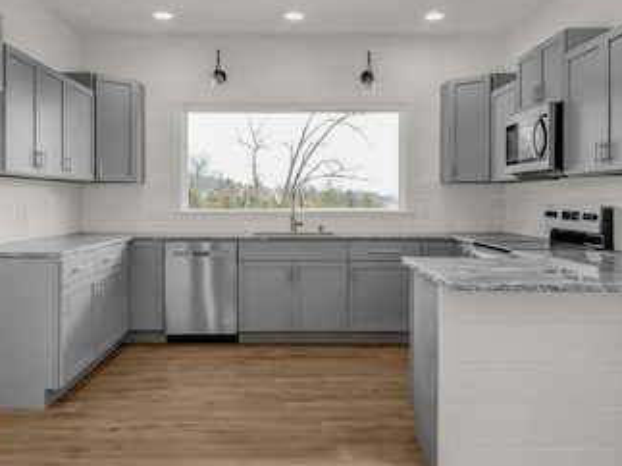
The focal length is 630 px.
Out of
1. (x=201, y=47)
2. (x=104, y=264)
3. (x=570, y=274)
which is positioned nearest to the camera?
(x=570, y=274)

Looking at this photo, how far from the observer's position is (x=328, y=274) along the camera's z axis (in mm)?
5331

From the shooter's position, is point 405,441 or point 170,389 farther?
point 170,389

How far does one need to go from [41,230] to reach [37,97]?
4.05 feet

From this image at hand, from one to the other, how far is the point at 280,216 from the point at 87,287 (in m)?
2.16

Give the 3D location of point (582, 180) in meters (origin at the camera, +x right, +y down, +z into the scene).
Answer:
(1.90, -0.38, 4.47)

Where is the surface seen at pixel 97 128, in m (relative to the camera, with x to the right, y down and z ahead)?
(-1.79, -0.88, 5.18)

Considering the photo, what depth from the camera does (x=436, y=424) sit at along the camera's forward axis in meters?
2.74

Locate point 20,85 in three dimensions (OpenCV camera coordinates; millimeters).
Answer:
(-1774, -900, 3738)

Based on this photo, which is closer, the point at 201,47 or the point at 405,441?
the point at 405,441

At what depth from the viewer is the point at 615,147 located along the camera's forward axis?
10.8 ft

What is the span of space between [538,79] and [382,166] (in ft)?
6.49

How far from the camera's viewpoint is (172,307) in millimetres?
5279

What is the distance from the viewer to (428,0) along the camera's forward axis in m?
4.78

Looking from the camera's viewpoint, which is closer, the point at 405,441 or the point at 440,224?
the point at 405,441

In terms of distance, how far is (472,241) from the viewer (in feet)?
16.0

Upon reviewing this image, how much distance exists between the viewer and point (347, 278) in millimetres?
5334

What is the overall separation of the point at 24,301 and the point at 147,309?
5.44ft

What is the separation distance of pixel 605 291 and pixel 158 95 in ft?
14.4

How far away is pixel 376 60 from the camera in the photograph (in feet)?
19.1

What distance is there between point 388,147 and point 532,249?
2118mm

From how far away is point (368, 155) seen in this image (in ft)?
19.5

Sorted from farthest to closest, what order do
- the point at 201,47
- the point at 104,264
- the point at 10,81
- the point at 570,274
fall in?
the point at 201,47 > the point at 104,264 > the point at 10,81 > the point at 570,274
